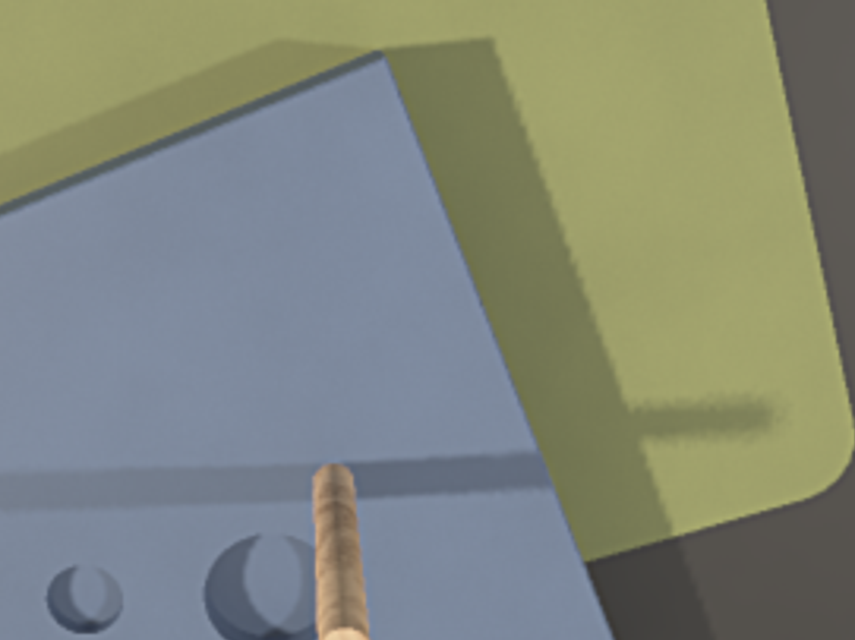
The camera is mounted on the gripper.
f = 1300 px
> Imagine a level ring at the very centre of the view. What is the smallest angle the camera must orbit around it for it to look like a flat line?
73°.
